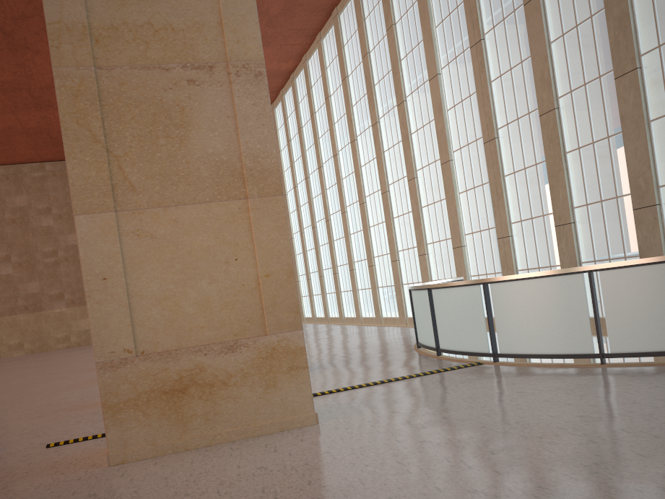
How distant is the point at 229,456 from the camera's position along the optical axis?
8.24 metres

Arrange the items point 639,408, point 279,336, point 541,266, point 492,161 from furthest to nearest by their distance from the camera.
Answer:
point 492,161 → point 541,266 → point 279,336 → point 639,408

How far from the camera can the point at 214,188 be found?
374 inches

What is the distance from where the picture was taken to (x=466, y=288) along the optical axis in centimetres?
1377

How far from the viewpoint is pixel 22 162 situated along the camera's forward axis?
190 feet

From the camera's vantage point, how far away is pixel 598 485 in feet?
17.8

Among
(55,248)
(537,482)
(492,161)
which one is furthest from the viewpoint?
(55,248)

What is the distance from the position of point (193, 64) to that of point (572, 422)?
7.17 metres

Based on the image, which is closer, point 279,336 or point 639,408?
point 639,408

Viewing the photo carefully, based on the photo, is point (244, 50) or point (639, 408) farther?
point (244, 50)

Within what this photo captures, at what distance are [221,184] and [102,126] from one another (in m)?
1.83

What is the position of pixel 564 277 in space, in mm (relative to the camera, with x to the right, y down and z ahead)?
(4186, 515, 11634)

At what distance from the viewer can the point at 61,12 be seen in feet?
29.8

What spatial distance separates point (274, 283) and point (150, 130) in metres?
2.85

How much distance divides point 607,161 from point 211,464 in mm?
14698

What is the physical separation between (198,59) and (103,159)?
2071 mm

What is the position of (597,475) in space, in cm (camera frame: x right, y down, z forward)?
(239, 204, 568)

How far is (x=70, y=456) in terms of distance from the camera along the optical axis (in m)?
9.63

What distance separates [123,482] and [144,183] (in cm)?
411

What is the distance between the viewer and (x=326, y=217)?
4229cm

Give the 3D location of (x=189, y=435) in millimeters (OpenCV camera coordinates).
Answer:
(-2056, 2677, 8989)

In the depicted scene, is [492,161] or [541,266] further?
[492,161]

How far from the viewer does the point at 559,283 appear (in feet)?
38.4
